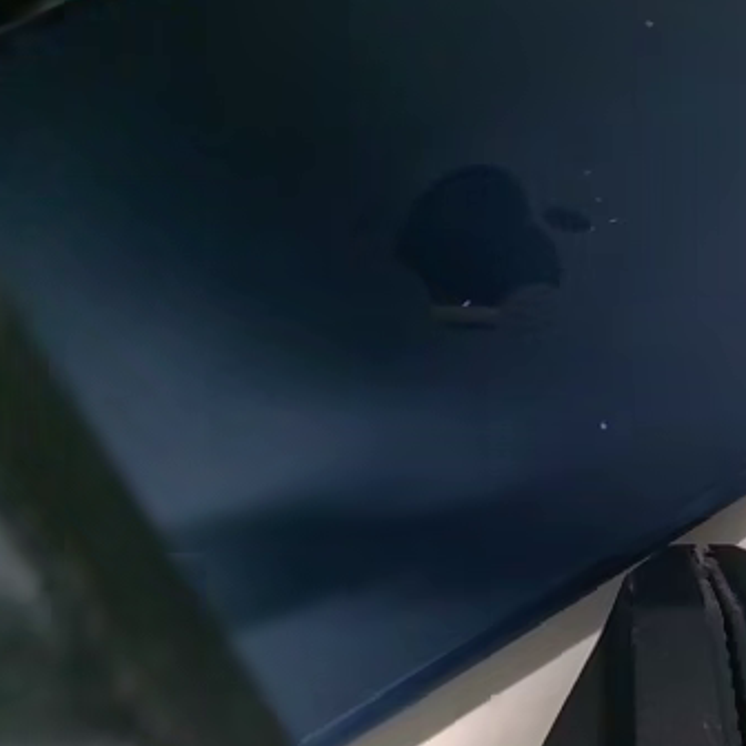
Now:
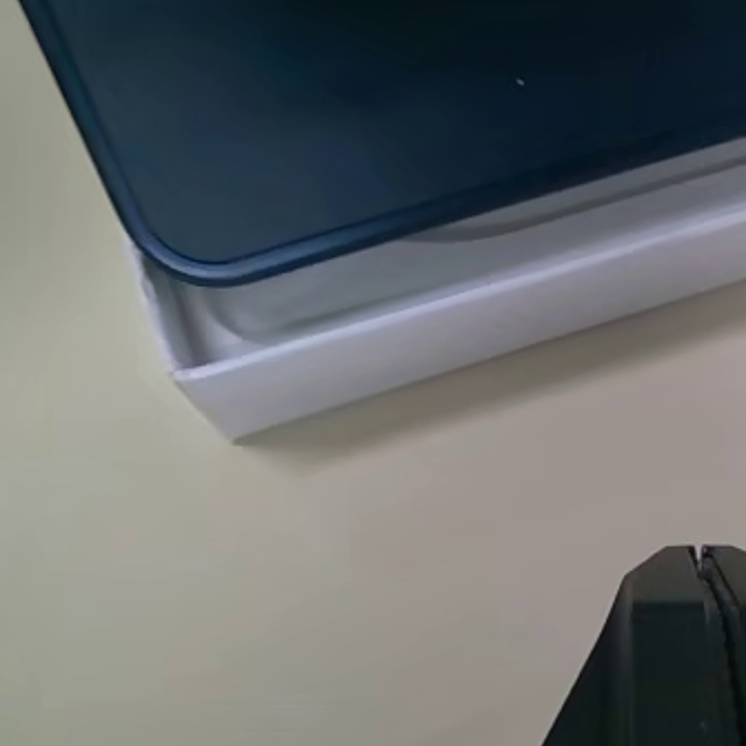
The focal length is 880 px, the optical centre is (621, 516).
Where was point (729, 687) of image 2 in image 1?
on the gripper
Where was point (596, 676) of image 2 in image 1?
on the gripper
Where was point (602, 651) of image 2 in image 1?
on the gripper
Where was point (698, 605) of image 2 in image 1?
on the gripper
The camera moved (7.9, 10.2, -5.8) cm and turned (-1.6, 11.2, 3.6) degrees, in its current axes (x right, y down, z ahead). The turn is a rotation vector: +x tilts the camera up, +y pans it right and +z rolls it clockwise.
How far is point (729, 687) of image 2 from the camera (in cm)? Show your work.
Same point in image 1: it moves with the camera, so can't triangulate
Depth ~ 7.0 cm
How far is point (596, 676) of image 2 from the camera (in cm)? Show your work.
Same point in image 1: it moves with the camera, so can't triangulate
Depth ~ 7.6 cm
